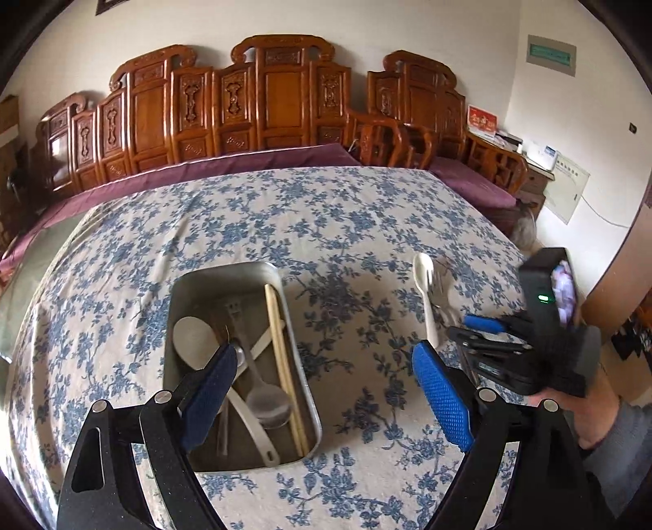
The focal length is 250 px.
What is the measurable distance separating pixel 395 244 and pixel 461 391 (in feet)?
1.165

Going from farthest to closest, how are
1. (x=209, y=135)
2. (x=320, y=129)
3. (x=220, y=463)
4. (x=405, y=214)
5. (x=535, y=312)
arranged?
(x=320, y=129), (x=209, y=135), (x=405, y=214), (x=220, y=463), (x=535, y=312)

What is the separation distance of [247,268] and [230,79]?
120.1 centimetres

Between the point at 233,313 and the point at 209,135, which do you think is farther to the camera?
the point at 209,135

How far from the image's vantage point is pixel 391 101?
1121mm

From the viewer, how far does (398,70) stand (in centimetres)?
101.8

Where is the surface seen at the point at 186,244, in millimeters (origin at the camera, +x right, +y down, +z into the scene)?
(-235, -57, 376)

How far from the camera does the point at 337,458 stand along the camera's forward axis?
182mm

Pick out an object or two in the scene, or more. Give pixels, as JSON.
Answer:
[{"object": "tray", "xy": [285, 310]}]

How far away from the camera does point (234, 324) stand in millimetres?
268

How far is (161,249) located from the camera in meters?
0.363

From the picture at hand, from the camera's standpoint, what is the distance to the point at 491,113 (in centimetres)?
126.2

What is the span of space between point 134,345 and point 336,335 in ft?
0.822

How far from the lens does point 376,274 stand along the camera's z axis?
35.5 centimetres

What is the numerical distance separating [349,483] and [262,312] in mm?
208

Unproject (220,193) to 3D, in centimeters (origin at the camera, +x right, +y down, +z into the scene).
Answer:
(-23.8, -19.0, 51.0)

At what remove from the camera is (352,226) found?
43.9cm

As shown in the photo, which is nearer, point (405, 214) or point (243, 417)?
point (243, 417)
